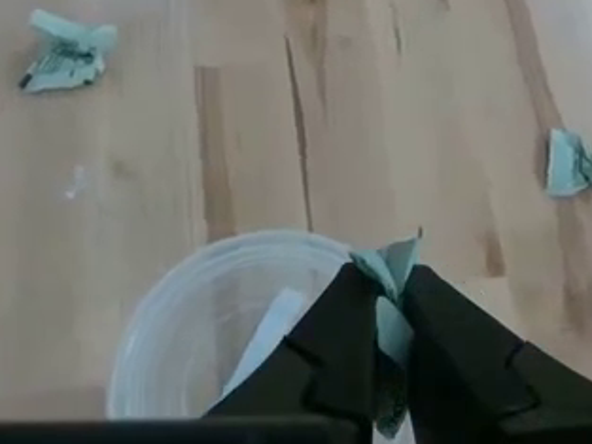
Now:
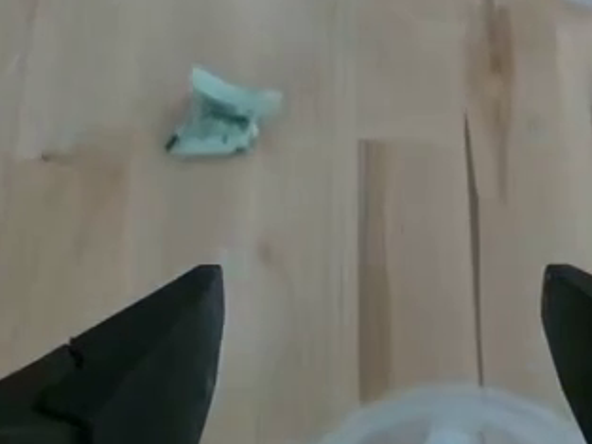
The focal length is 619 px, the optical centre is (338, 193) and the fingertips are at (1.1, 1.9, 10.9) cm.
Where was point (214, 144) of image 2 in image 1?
[63, 79]
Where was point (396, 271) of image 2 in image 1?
[236, 174]
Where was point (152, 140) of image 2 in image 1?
[6, 81]
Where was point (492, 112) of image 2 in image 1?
[310, 36]
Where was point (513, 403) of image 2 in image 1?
[336, 247]
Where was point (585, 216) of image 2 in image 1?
[393, 116]
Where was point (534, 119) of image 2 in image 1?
[346, 40]
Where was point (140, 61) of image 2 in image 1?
out of view
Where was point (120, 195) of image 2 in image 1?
out of view
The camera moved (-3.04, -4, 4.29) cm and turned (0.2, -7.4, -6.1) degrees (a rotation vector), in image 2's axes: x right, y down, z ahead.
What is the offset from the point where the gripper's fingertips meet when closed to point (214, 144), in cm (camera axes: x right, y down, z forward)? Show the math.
In image 1: (63, 79)
Lens distortion: small
With the camera's turn undone = (63, 79) rotated by (-0.2, 7.4, 6.1) degrees = (167, 63)
Disparity in y = 63 − 144 = -81 px
Pixels from centre = 63 − 193 = -130 px
Depth = (focal length × move down − pixels from centre × move ahead) ÷ disparity = (619 × (-4) − (-130) × 4.29) ÷ (-81) = (-2476 − (-557.7)) ÷ (-81) = -1918.3 ÷ (-81) = 23.7 cm
Right of the camera = (x − centre x) × depth ÷ focal length = (214 − 338) × 23.7 ÷ 619 = -4.7 cm
Down from the camera = (y − centre y) × depth ÷ focal length = (144 − 193) × 23.7 ÷ 619 = -1.9 cm
From the fingertips = (right, down, depth) − fingertips = (-4.7, -1.9, 23.7) − (1.1, 1.9, 10.9) = (-5.8, -3.8, 12.8) cm
Between the fingers? no
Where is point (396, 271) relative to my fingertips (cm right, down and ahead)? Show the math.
In image 1: (236, 174)
Lens distortion: small
With the camera's turn undone = (236, 174) rotated by (-0.2, 7.4, 6.1) degrees = (319, 170)
Disparity in y = 170 − 271 = -101 px
Pixels from centre = 170 − 193 = -23 px
Depth = (focal length × move down − pixels from centre × move ahead) ÷ disparity = (619 × (-4) − (-23) × 4.29) ÷ (-101) = (-2476 − (-98.67)) ÷ (-101) = -2377.33 ÷ (-101) = 23.5 cm
Right of the camera = (x − centre x) × depth ÷ focal length = (396 − 338) × 23.5 ÷ 619 = 2.2 cm
Down from the camera = (y − centre y) × depth ÷ focal length = (271 − 193) × 23.5 ÷ 619 = 3.0 cm
From the fingertips = (right, down, depth) − fingertips = (2.2, 3.0, 23.5) − (1.1, 1.9, 10.9) = (1.1, 1.1, 12.6) cm
Between the fingers? no
